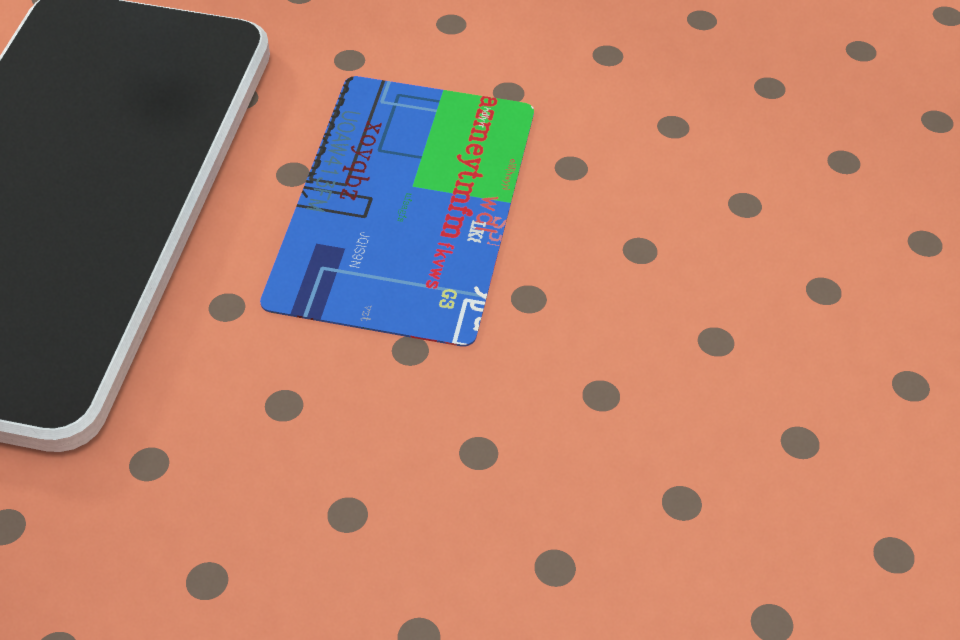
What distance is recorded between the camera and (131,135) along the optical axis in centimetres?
36.4

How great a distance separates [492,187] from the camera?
0.366m

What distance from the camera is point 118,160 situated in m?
0.358

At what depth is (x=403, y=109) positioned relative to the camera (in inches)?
15.09

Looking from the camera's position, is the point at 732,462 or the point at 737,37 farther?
the point at 737,37

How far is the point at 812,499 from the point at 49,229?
194 millimetres

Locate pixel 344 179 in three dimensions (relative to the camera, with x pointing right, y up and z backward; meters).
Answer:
(-0.036, 0.037, -0.366)

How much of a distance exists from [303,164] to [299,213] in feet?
0.060

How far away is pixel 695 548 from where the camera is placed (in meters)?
0.302

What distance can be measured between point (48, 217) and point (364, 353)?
87mm

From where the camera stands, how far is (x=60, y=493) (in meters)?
0.307

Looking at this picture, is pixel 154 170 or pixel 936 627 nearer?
pixel 936 627

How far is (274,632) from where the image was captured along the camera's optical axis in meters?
0.288

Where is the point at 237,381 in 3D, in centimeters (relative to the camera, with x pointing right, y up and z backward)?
(-5.7, -1.4, -32.7)

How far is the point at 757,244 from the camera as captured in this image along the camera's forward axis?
357 mm

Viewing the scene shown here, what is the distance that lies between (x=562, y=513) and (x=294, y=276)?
0.302 feet
